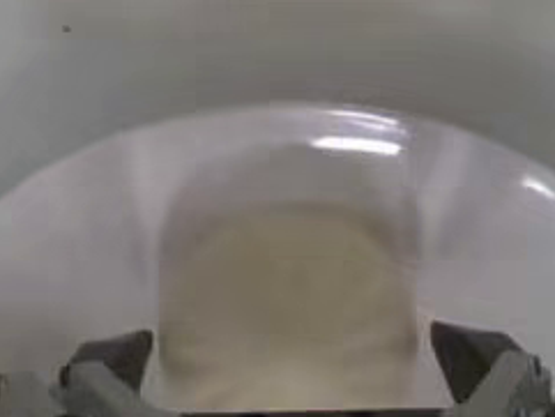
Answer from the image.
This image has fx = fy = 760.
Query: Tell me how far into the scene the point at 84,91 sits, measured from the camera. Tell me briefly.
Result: 0.266m or so.
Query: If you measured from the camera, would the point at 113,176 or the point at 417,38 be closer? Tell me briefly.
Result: The closer one is the point at 113,176.
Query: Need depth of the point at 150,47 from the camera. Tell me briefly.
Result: Roughly 0.269m from the viewpoint.
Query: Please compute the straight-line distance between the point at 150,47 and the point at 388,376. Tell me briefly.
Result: Best guess: 0.140m.
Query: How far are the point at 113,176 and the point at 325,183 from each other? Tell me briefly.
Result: I get 0.069m.
